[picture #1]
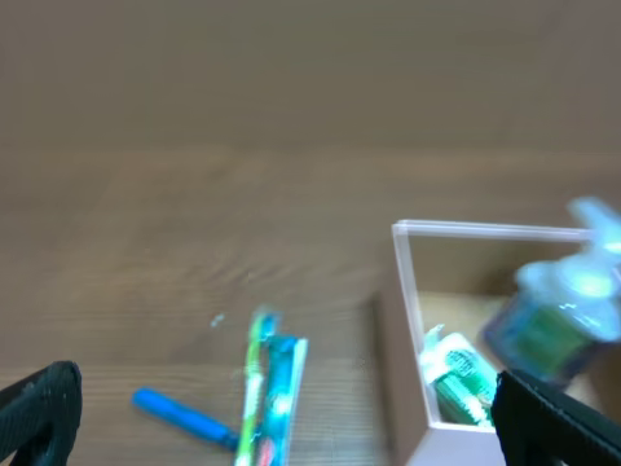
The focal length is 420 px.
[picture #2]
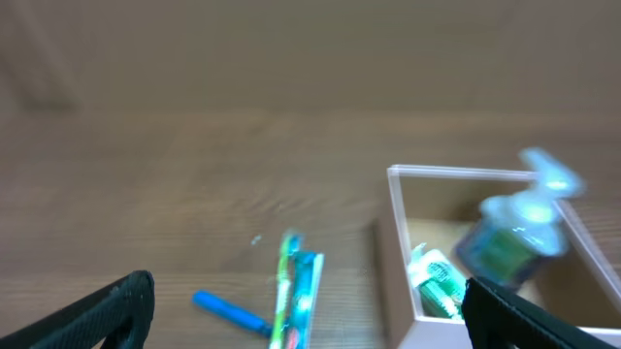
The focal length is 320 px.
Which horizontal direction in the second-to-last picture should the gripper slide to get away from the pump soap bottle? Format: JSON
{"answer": "left"}

